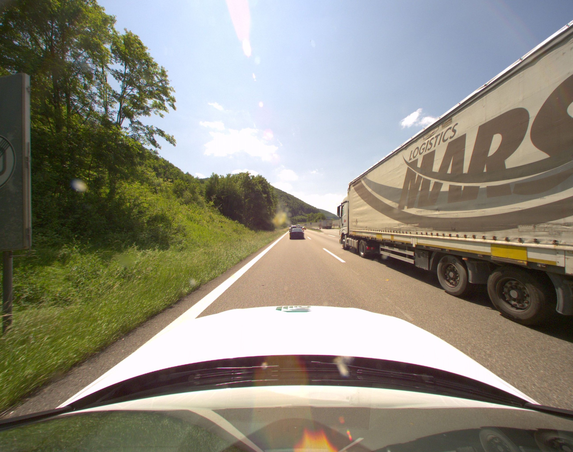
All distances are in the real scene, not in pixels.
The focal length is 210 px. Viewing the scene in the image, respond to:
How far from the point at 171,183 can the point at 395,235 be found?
123 ft

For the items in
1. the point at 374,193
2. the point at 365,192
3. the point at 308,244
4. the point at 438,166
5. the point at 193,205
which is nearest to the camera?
the point at 438,166

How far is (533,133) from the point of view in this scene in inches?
119

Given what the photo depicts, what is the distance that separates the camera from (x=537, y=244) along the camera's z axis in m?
2.98

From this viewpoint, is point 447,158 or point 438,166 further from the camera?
point 438,166

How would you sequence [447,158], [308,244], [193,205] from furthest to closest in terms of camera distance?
[193,205] > [308,244] > [447,158]

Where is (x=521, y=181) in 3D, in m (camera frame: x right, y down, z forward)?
(3.43, -0.63, 3.18)

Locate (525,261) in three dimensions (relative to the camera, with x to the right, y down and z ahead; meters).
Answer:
(3.44, 0.54, 3.14)

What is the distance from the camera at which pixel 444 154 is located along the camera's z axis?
4836 millimetres

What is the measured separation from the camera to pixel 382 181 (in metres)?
8.04

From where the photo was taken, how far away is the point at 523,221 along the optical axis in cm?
316

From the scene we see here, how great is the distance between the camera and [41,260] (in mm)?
5764

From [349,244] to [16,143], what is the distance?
40.9 feet

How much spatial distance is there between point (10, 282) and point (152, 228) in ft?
23.2

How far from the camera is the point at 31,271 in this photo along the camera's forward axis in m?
5.19

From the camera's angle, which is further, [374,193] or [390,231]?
[374,193]

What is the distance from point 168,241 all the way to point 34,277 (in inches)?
261

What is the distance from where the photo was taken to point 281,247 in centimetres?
1638

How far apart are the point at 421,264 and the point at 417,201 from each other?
1657mm

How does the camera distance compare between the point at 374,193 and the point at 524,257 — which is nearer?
the point at 524,257

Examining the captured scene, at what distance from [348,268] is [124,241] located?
9304 mm

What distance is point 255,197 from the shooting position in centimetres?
4647

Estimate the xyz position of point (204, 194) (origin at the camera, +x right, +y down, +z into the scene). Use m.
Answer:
(-18.64, -6.51, 46.55)
